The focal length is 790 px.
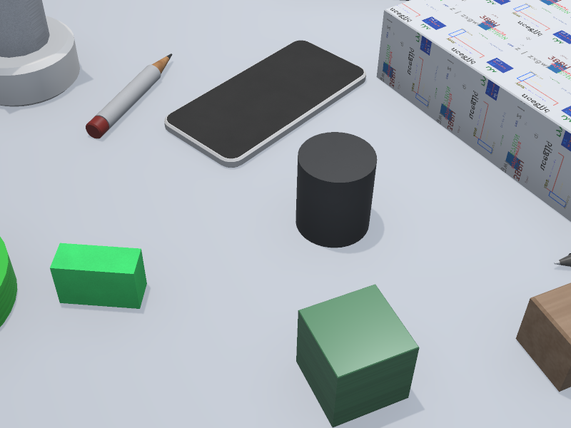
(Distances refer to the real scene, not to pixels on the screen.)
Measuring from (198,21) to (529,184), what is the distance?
332mm

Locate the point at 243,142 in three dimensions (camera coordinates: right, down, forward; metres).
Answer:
(-0.030, -0.052, 0.565)

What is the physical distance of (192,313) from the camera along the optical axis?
0.462 meters

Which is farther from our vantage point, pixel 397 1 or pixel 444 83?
pixel 397 1

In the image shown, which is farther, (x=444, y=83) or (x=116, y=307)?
(x=444, y=83)

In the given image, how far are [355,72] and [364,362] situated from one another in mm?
311

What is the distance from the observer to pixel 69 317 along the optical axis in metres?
0.458

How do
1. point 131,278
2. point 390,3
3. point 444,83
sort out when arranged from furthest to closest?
point 390,3 > point 444,83 > point 131,278

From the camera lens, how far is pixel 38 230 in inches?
20.06

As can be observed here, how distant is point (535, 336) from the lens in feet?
1.411

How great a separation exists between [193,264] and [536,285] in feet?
0.695

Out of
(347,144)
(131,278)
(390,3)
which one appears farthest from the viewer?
(390,3)

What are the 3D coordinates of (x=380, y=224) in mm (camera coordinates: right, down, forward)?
(62, 7, 518)

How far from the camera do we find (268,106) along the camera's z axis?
59.7 cm

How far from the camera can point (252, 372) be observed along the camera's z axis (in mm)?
433

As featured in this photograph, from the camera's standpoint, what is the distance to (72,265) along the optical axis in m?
0.446

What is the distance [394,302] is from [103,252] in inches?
6.85

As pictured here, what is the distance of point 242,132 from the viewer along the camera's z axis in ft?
1.881

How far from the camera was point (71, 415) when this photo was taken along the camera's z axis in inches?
16.20

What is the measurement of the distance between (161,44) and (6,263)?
28.4 cm

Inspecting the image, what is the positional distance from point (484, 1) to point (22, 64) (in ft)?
1.166

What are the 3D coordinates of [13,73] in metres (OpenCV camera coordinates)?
(-0.201, -0.105, 0.582)
